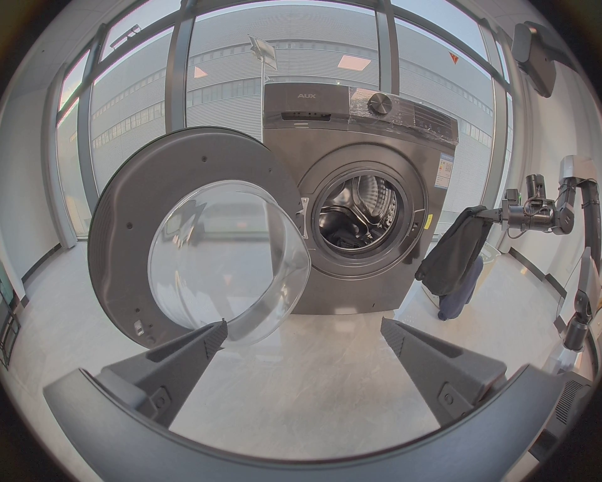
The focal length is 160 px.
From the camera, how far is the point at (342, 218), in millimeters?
It's 790 mm away.

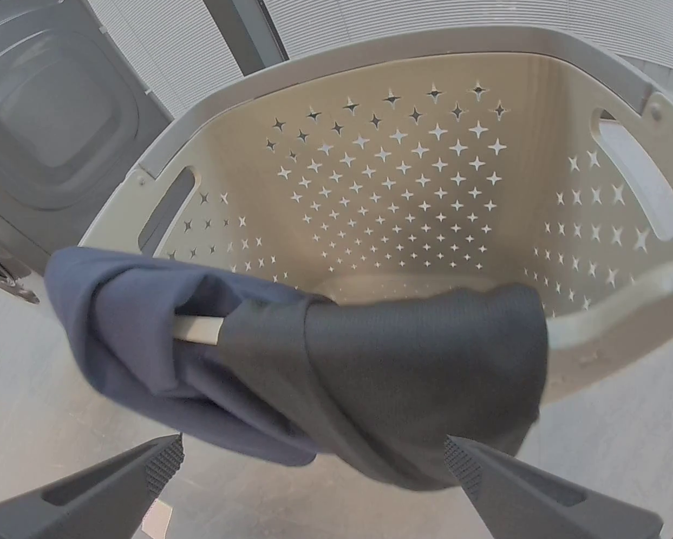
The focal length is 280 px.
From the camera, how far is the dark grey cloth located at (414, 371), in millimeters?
It's 91 mm away.

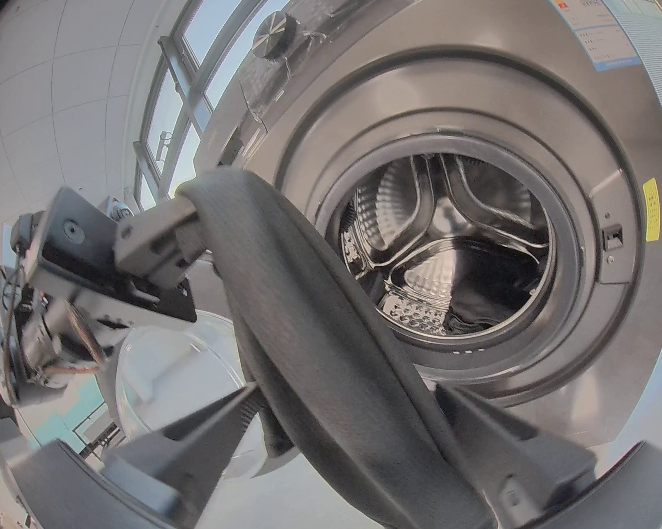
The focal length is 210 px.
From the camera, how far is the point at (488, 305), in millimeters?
It's 310 mm away.

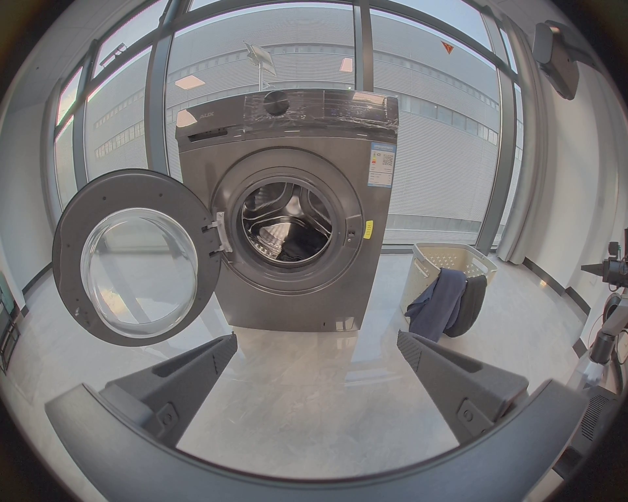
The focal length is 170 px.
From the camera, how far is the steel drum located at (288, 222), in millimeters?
It's 765 mm away.

